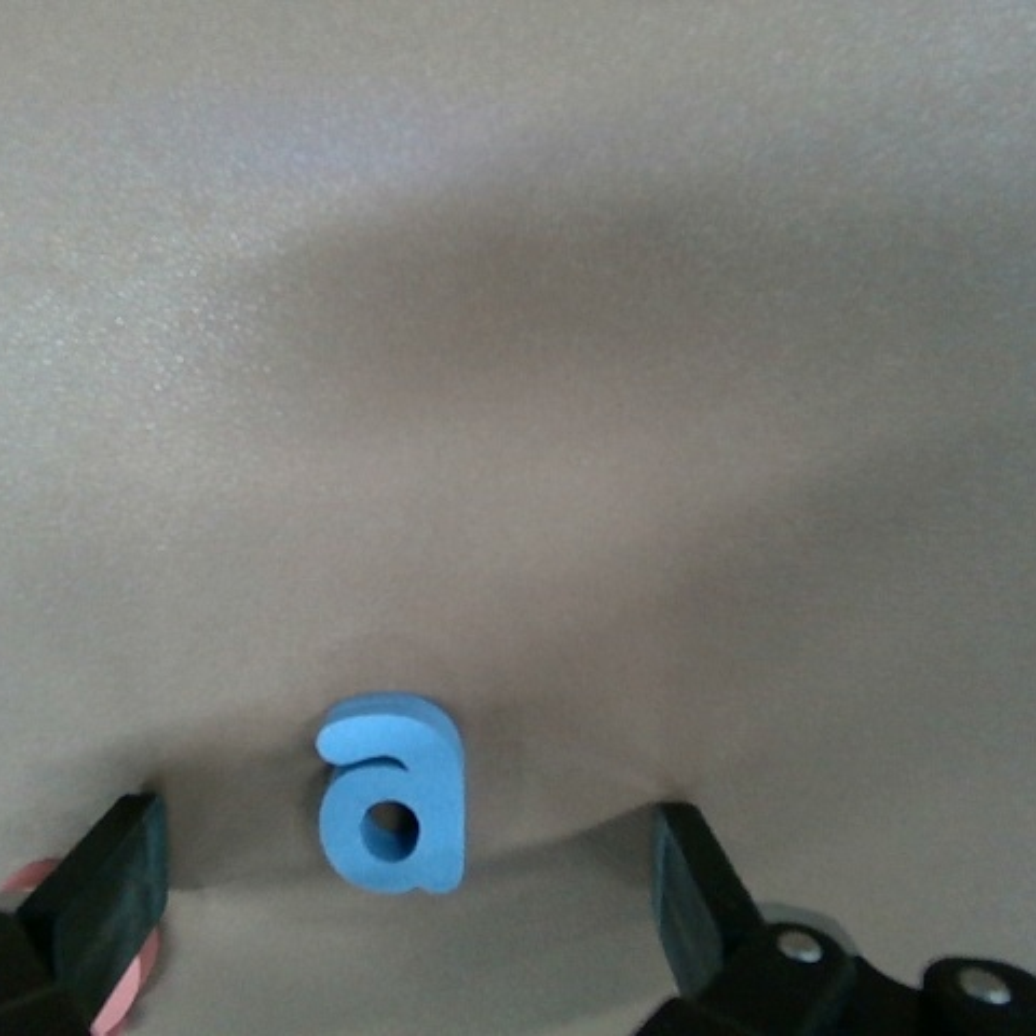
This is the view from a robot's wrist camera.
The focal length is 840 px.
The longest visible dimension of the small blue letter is 3.4 centimetres.
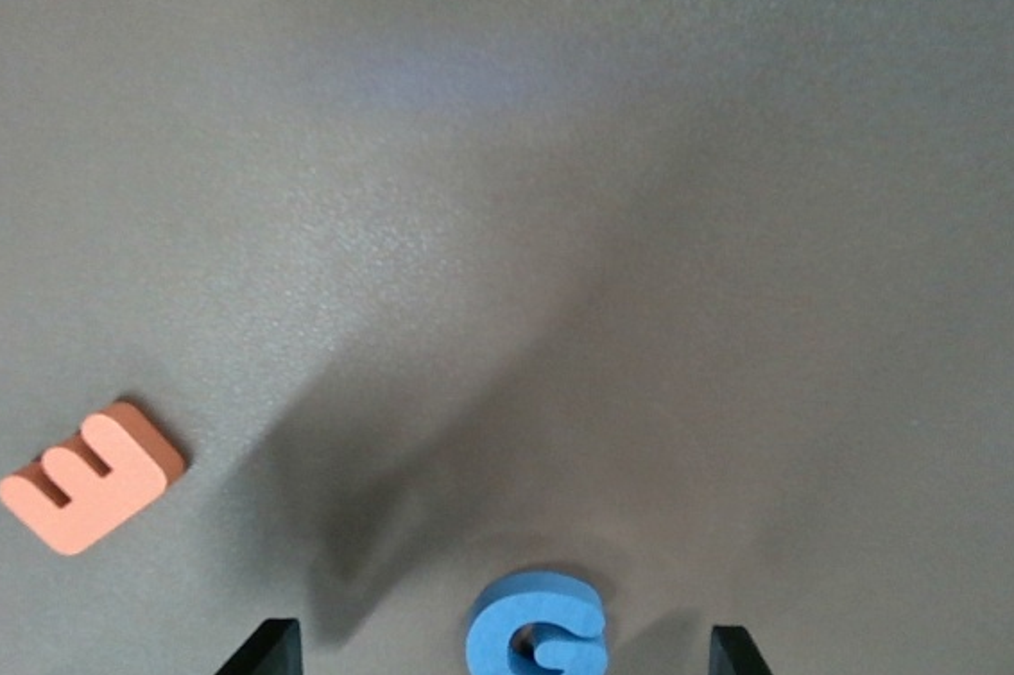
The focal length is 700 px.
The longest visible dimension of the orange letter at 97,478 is 3.3 centimetres.
